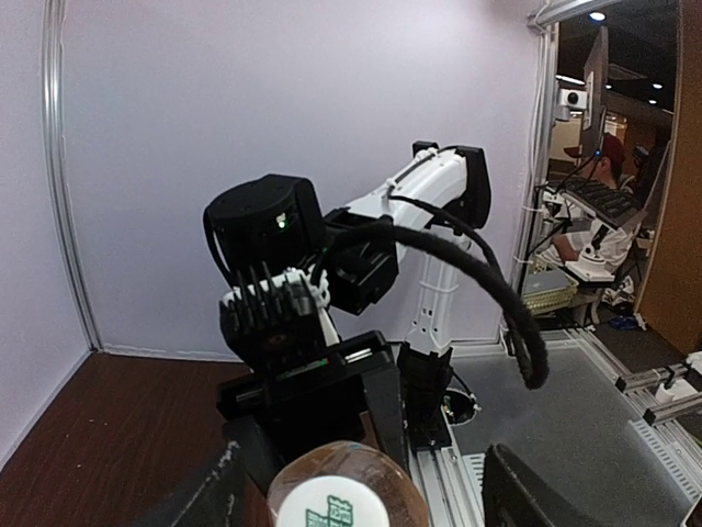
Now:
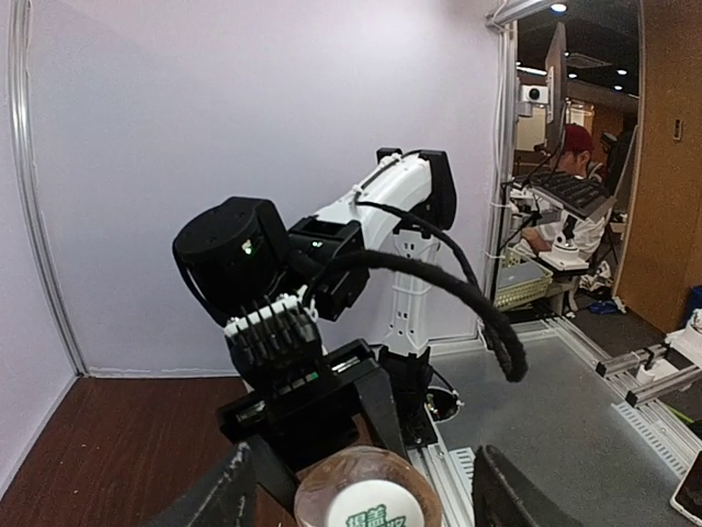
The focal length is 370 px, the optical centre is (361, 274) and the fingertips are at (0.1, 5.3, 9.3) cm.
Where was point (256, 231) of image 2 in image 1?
[291, 206]
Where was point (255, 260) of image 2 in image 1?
[286, 235]
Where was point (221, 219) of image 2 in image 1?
[257, 190]
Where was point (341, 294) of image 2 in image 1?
[368, 288]
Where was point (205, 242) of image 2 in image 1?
[239, 209]
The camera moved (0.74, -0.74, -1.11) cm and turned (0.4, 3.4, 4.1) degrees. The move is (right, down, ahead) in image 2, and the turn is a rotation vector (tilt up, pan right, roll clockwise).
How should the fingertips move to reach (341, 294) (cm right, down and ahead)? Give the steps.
In image 1: (368, 288)
Lens distortion: small
With the camera's turn undone = (368, 288) rotated by (-0.4, -3.4, -4.1) degrees = (347, 291)
Shift in x = 347 − 341 = 6 px, too small to triangulate
Depth by eye ≈ 28.3 cm
Right of the camera = (x − centre x) × depth / focal length = (341 − 361) × 28.3 / 370 = -1.5 cm
Down from the camera = (y − centre y) × depth / focal length = (294 − 274) × 28.3 / 370 = 1.5 cm
From the fingertips = (right, down, depth) − fingertips = (-1.5, 1.5, 28.3) − (0.1, 5.3, 9.3) = (-1.6, -3.8, 19.0) cm
Would closing now pinch that exact spot? no
